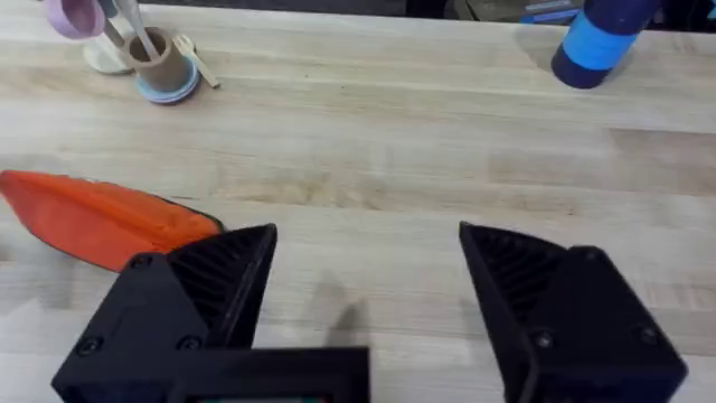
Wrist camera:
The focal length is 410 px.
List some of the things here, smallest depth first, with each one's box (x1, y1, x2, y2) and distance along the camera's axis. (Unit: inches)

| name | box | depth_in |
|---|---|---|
| dark blue bottle | [552, 0, 661, 88] | 18.7 |
| brown cup | [122, 27, 191, 93] | 20.2 |
| light blue saucer | [136, 57, 200, 104] | 21.0 |
| beige fork | [173, 34, 220, 88] | 22.9 |

